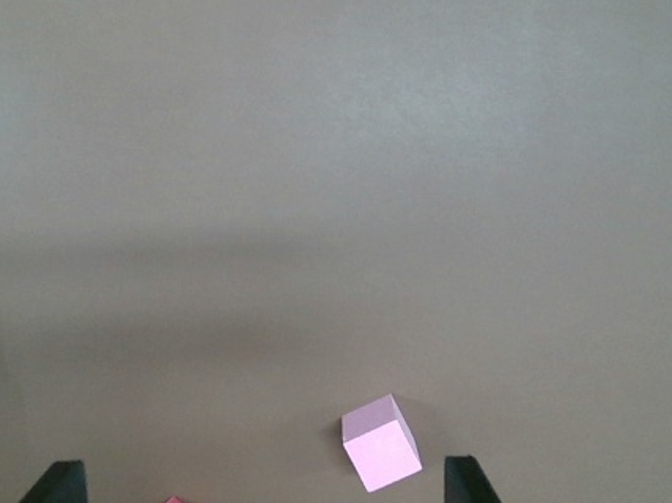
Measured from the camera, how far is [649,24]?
0.60 metres

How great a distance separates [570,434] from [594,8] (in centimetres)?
44.2

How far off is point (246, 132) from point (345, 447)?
35.5cm

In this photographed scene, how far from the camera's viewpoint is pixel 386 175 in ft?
2.04

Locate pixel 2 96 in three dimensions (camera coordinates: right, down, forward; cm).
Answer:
(-34.3, -16.0, 60.5)

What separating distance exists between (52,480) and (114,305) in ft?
1.72

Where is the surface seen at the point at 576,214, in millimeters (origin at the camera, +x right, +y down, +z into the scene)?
(245, -38, 632)

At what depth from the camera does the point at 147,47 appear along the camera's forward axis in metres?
0.60

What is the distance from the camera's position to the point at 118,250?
2.074 ft

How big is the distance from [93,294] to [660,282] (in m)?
0.59

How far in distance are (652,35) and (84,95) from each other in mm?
569

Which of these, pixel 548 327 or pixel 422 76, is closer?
pixel 422 76

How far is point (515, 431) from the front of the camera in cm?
67.0

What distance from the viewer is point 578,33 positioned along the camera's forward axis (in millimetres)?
603

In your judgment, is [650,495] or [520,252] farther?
[650,495]

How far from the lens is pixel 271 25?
0.60 m

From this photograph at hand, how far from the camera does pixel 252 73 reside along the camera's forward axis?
0.60 m

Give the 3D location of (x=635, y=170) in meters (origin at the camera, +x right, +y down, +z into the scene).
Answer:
(0.301, -0.082, 0.626)

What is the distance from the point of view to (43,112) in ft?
2.00

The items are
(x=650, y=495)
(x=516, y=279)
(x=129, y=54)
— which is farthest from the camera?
(x=650, y=495)

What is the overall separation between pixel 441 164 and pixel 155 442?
432 mm

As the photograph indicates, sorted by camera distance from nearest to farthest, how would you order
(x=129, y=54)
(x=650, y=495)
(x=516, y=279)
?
(x=129, y=54) → (x=516, y=279) → (x=650, y=495)
